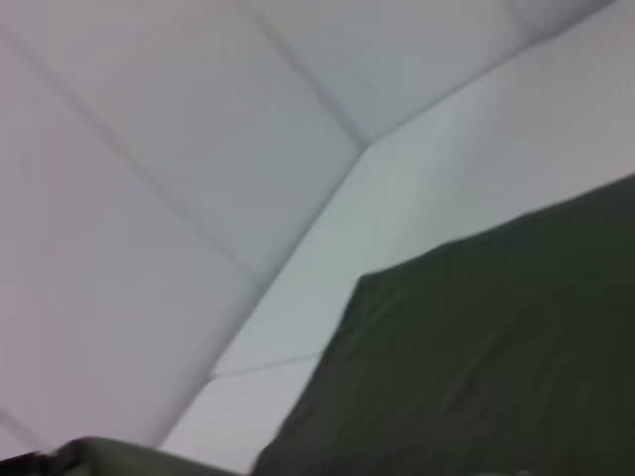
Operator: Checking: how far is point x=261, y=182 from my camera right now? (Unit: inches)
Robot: 44.0 in
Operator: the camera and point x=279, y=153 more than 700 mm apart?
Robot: yep
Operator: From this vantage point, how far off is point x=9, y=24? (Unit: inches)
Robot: 35.4 in
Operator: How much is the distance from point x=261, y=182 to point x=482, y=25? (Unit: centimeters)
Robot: 46.3 cm
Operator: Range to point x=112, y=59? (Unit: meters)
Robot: 0.986 m
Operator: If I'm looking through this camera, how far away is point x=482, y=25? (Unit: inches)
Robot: 37.8 in
